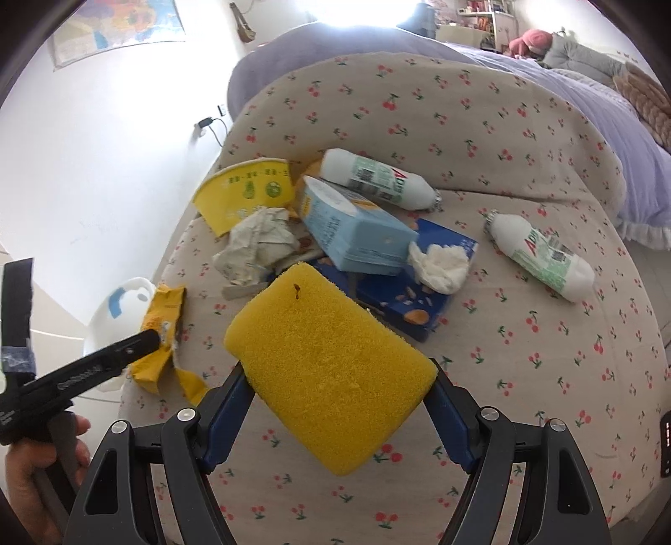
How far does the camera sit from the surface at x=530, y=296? 17.0 cm
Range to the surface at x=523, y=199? 22.2 cm
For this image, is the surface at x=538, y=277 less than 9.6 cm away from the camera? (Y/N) N
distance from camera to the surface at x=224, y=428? 7.1 cm
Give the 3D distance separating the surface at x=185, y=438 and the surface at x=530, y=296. 23.6 cm
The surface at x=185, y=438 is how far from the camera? 5.7 cm
